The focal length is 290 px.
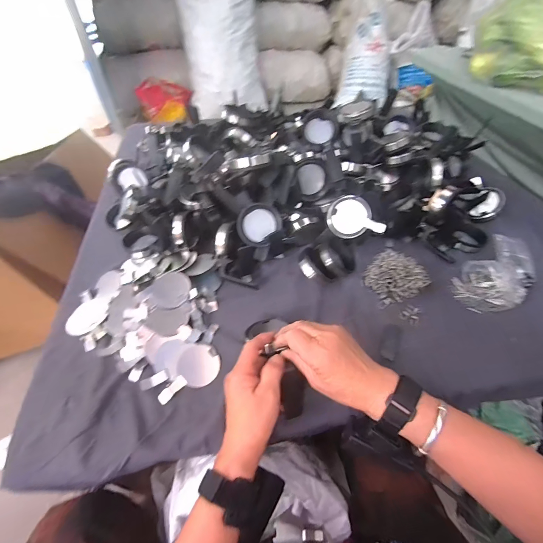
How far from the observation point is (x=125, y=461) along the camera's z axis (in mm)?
330

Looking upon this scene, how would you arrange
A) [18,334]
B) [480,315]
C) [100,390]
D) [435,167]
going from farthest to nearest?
[18,334]
[435,167]
[480,315]
[100,390]

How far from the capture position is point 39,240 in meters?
0.688

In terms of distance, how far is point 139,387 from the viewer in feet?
1.244

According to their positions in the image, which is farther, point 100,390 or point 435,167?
point 435,167

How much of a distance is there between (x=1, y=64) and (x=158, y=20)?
0.963 meters

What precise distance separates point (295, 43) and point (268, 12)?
262mm

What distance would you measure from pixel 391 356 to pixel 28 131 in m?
2.321

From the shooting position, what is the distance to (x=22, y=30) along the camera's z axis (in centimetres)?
176.3

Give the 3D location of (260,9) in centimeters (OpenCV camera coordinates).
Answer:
(-7.7, -179.9, 199.8)

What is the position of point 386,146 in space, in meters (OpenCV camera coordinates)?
(0.232, -0.254, 0.590)

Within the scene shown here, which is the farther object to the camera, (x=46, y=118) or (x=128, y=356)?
(x=46, y=118)

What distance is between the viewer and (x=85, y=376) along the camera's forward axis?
0.390 meters

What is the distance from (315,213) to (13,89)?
2.201 m

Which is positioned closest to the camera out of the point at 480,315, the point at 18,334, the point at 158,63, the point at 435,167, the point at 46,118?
the point at 480,315

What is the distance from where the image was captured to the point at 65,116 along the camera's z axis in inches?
74.37

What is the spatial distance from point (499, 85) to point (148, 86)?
1987mm

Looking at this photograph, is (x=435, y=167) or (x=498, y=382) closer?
(x=498, y=382)

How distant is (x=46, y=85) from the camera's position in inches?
72.00

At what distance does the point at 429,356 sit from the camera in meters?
0.419

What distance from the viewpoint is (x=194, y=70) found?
183.8 centimetres

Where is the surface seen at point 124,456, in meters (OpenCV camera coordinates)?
(-0.167, 0.211, 0.333)

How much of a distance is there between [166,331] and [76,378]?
0.126 metres
